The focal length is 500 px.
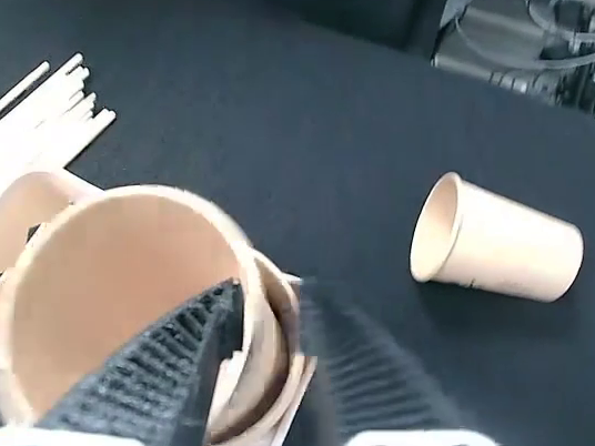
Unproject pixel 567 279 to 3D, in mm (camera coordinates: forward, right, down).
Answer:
(325, 169, 35)

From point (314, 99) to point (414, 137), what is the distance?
8.8 centimetres

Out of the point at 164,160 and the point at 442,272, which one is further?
the point at 164,160

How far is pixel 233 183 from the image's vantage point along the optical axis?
388mm

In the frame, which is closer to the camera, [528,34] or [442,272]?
[442,272]

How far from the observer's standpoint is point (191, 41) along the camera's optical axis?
44.5cm

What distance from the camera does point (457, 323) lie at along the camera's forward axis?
34.8 cm

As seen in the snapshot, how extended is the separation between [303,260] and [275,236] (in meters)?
0.027

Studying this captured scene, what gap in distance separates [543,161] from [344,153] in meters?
0.153

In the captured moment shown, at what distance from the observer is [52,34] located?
17.58 inches

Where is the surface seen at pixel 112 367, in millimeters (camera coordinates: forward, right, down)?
(96, -35, 28)

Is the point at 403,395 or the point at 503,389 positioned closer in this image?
the point at 403,395

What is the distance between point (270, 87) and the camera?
425 millimetres

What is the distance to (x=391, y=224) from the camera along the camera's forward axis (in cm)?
37.6

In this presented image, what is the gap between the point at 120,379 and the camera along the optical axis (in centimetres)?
9.3

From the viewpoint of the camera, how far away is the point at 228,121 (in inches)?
16.19

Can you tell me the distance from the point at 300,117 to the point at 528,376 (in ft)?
0.817

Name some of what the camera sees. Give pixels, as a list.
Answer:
- top paper cup [117,282]
